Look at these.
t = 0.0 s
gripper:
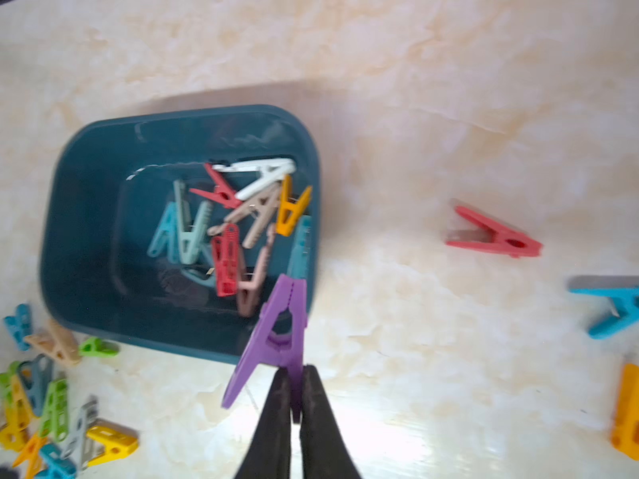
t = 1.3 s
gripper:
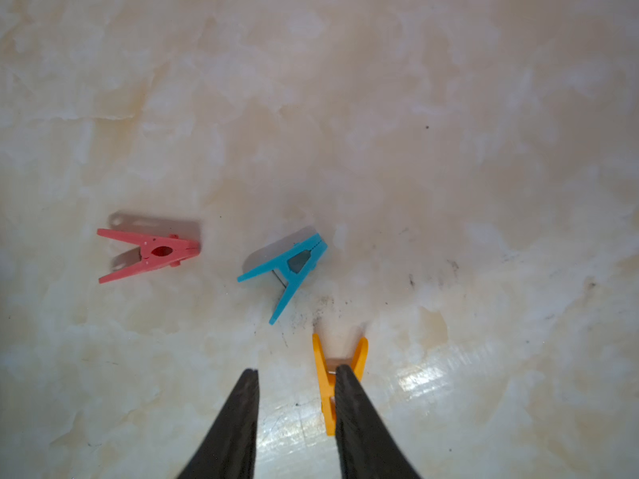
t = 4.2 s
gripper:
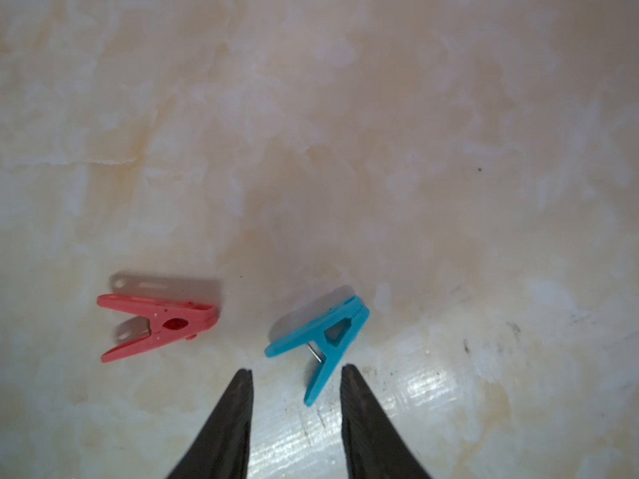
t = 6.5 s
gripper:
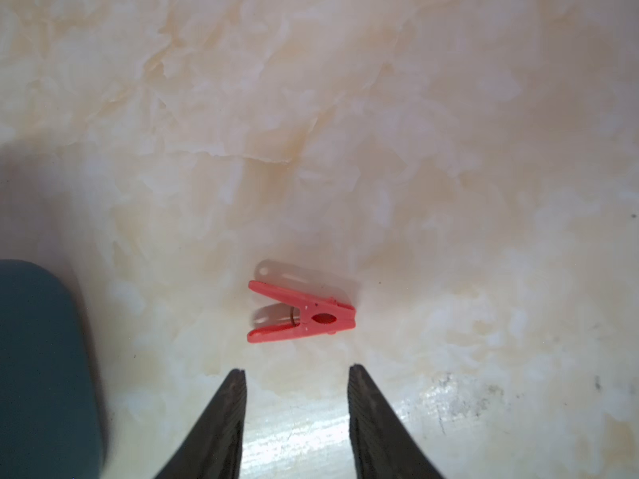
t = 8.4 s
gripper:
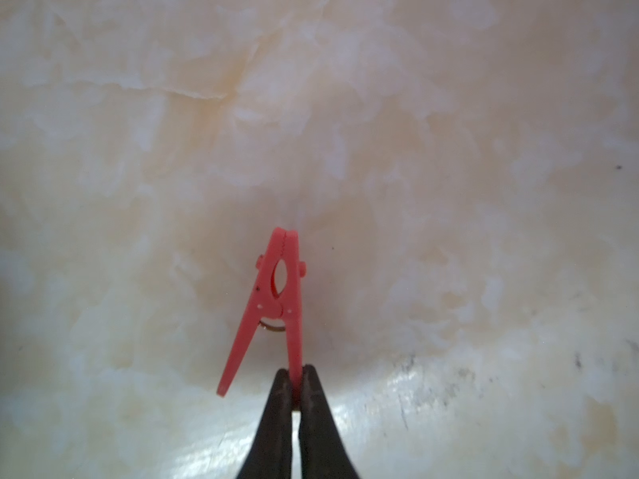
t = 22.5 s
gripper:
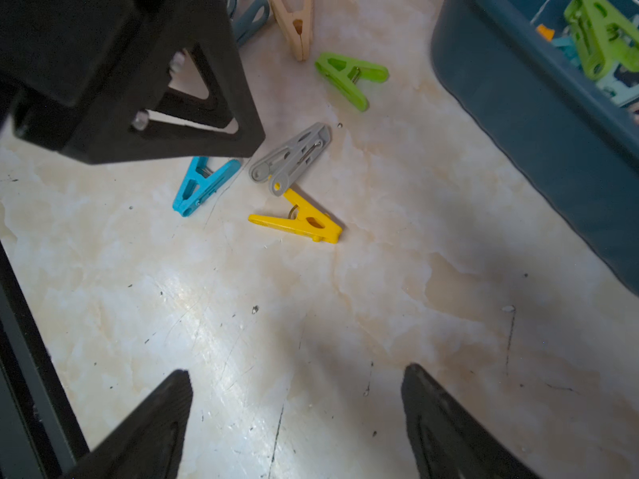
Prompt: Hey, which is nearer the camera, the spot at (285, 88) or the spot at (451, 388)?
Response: the spot at (451, 388)

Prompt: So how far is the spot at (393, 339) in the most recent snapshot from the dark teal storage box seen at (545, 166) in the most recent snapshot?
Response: 0.122 meters

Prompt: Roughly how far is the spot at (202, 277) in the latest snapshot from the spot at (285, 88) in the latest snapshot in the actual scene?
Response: 0.135 meters

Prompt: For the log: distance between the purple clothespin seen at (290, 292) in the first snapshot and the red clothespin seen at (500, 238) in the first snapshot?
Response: 0.173 meters

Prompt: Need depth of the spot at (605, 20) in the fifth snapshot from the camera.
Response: 0.124 meters

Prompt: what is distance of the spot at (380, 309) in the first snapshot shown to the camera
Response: 0.221 meters

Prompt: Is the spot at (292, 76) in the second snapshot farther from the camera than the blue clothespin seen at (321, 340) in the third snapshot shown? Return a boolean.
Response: true

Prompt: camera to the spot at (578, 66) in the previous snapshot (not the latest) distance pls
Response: 0.123 meters

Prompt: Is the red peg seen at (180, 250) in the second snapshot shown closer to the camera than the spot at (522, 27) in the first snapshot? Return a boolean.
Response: true

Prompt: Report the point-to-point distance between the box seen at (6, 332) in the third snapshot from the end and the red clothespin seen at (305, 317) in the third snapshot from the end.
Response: 0.131 meters

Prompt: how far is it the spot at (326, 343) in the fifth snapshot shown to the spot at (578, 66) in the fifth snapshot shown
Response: 0.155 meters

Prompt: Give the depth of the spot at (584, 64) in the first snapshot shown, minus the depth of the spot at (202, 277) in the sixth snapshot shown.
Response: 0.048 meters

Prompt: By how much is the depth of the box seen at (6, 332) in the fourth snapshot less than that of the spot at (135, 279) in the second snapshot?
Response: 0.047 meters

